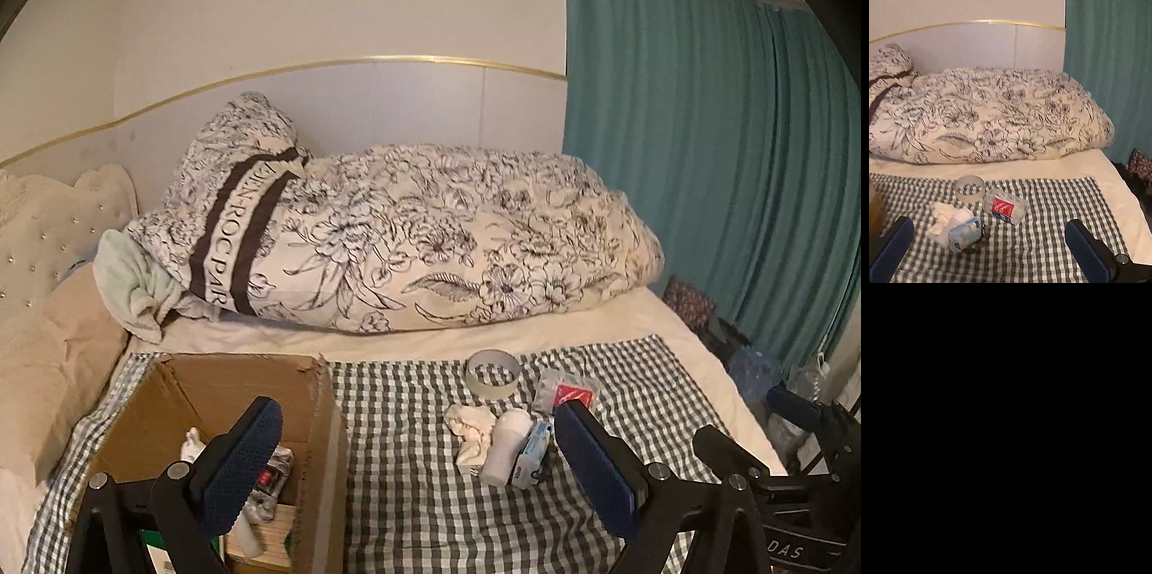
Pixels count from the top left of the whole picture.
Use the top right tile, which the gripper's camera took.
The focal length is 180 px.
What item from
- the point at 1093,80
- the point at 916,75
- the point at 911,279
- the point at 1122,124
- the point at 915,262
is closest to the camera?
the point at 911,279

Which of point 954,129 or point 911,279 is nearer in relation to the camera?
point 911,279

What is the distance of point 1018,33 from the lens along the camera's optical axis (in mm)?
1069

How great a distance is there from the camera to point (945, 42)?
1.08 metres

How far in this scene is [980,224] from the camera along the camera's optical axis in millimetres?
335

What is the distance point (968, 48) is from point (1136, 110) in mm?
1459

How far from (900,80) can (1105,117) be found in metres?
0.97

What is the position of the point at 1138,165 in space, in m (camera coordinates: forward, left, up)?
(1.522, -1.320, -0.188)

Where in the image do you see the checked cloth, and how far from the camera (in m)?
(1019, 277), 0.269 m

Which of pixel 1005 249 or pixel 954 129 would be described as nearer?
pixel 1005 249

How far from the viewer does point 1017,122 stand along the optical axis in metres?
0.62

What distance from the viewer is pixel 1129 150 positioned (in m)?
1.56

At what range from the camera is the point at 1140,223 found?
1.210 feet

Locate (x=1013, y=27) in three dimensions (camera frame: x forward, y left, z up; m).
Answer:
(1.051, -0.039, 0.768)

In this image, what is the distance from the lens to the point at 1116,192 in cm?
48.3

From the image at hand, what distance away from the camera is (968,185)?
19.61 inches

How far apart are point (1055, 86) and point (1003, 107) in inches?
10.60

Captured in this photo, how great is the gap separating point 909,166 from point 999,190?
359 millimetres
